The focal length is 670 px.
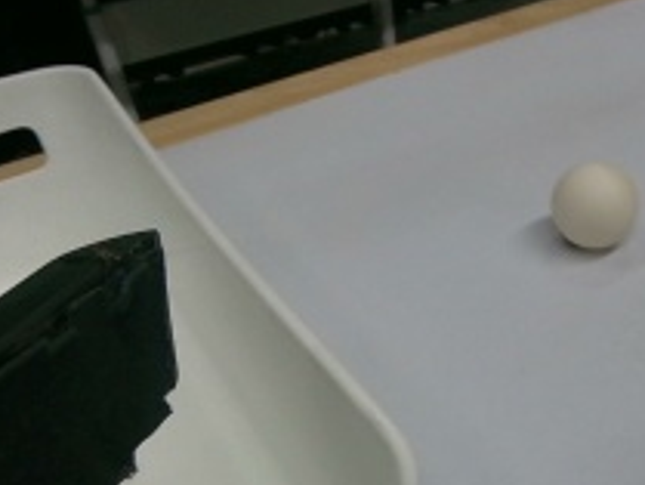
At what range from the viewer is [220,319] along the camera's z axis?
0.711ft

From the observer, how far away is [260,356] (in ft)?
0.613

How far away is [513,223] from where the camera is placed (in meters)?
0.325

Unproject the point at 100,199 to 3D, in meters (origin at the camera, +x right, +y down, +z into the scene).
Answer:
(-0.102, -0.020, 0.336)

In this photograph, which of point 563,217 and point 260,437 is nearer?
point 260,437

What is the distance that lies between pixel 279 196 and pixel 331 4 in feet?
5.959

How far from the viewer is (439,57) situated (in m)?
0.553

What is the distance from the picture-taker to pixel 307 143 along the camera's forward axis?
1.404 feet

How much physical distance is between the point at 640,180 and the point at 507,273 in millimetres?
109

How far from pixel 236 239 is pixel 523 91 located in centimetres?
23.0

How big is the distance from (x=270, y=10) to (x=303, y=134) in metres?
1.680

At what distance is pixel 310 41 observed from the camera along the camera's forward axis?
2372 mm

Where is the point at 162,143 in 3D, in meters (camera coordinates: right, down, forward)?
(-0.112, -0.071, 0.507)

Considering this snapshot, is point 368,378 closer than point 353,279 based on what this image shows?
Yes

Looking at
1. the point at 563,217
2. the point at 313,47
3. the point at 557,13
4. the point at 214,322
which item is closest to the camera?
the point at 214,322

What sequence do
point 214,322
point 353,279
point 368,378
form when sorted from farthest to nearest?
point 353,279
point 368,378
point 214,322

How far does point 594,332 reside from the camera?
0.257 meters

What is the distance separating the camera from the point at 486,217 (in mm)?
334

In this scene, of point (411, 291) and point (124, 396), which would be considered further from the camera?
point (411, 291)

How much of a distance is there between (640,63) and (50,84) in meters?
0.385

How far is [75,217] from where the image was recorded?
0.337 metres

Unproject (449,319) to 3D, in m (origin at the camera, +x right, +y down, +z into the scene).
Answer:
(0.054, 0.033, 0.279)

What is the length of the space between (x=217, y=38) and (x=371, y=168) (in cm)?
170.4
